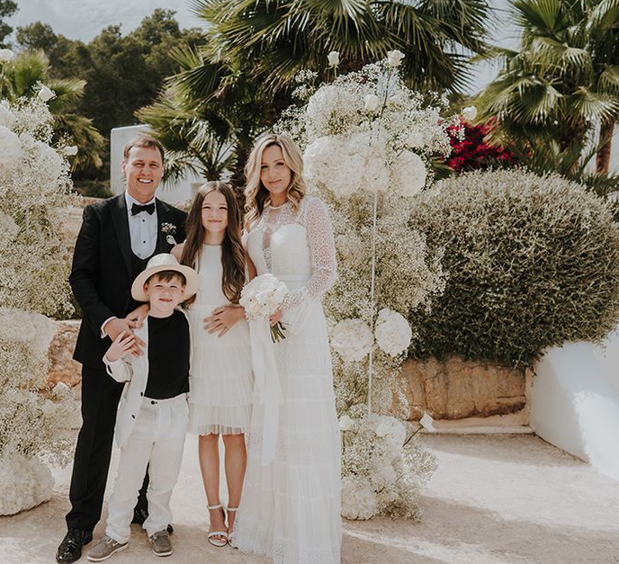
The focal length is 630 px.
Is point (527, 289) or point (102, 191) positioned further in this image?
point (102, 191)

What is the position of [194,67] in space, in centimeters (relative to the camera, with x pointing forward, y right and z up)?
(1091, -198, 370)

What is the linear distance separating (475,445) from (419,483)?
1.43 metres

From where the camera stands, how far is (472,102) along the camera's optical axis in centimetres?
1202

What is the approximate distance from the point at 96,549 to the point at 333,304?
2.08 meters

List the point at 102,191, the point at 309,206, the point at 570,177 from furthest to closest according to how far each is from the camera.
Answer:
the point at 102,191, the point at 570,177, the point at 309,206

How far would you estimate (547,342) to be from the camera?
608 cm

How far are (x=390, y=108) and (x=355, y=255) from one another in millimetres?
983

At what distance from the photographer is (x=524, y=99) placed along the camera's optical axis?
10.8m

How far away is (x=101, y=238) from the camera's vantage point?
3674mm

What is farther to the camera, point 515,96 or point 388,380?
point 515,96

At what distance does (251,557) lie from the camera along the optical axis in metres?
3.53

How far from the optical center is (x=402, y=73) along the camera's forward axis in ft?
29.3

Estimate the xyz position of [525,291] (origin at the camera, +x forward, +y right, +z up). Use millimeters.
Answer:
(6018, 2080, -95)

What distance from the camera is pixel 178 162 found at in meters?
12.9

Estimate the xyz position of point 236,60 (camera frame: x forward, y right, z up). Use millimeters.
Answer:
(9973, -1158, 3498)

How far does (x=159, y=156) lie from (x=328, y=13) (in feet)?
18.2

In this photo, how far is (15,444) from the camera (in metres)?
4.15

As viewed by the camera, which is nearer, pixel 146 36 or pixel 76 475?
pixel 76 475

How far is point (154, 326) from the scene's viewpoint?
140 inches

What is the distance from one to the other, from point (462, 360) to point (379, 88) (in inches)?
128

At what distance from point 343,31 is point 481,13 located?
232 cm

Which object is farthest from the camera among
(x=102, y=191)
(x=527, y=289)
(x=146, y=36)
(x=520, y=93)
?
(x=146, y=36)
